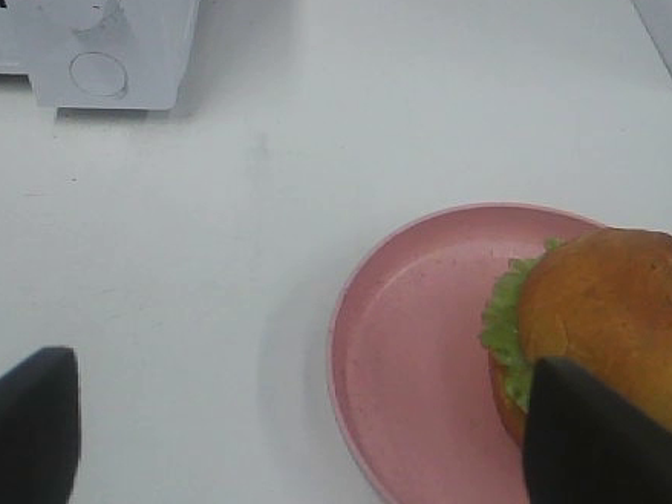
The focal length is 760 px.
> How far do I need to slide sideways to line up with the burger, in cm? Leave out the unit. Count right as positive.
+13
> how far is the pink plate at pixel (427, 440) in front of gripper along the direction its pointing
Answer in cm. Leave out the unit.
21
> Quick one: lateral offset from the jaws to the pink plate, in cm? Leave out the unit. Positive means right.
+5
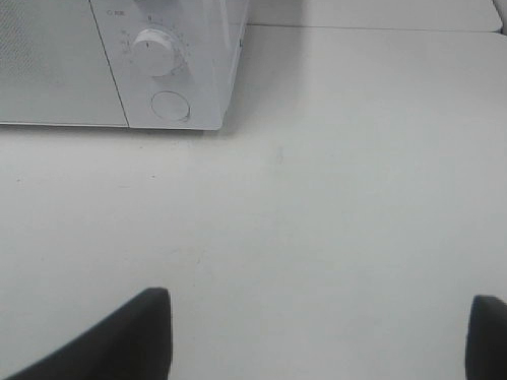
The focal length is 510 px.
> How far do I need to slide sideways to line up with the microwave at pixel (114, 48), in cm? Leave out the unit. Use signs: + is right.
-18
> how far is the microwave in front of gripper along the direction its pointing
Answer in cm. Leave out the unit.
36
